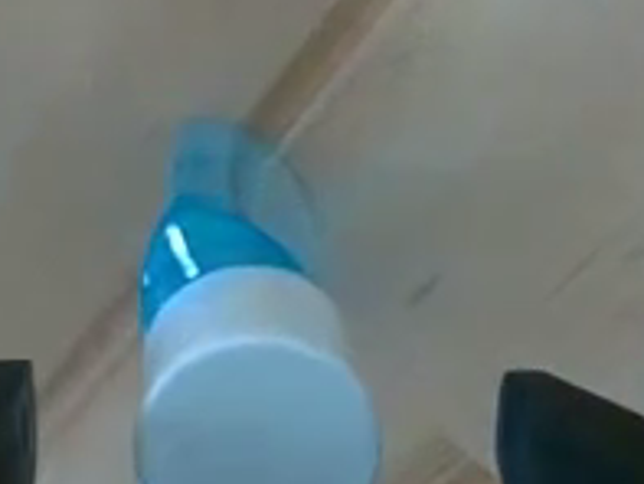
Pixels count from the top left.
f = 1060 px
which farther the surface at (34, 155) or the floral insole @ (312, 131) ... No floral insole visible
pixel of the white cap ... (237, 387)
